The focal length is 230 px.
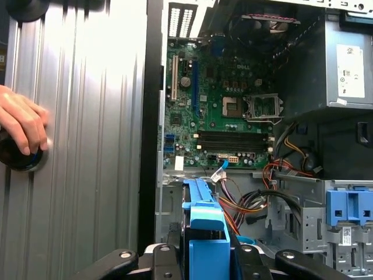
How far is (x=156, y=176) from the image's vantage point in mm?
278

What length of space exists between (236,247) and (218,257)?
0.036 ft

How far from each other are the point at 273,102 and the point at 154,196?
1.016 ft

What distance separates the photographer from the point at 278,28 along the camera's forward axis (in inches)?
13.89

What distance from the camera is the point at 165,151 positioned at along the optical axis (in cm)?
43.0

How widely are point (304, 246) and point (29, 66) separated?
55.0 cm

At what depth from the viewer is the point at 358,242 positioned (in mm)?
316

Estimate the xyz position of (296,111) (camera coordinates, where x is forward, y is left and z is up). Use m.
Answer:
(0.401, -0.192, 0.055)

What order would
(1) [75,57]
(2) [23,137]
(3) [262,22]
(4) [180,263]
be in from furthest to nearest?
(1) [75,57], (2) [23,137], (3) [262,22], (4) [180,263]

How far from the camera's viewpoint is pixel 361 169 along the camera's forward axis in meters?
0.37

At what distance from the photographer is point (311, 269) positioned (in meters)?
0.09

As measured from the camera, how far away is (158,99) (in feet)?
0.92

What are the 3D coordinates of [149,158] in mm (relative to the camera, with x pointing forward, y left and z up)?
(273, 44, -17)

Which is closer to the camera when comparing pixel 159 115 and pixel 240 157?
pixel 159 115

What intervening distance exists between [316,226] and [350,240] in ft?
0.18

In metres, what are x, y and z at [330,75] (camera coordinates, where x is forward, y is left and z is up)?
(0.332, -0.210, 0.098)

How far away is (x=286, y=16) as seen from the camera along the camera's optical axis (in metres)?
0.33

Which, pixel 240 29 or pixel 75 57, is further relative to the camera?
pixel 75 57

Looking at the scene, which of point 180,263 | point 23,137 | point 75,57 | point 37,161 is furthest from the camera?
point 75,57

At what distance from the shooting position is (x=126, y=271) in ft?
0.31

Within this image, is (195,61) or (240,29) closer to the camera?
(240,29)

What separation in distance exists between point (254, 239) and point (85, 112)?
0.41 m

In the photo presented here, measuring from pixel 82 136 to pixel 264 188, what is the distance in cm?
37.0
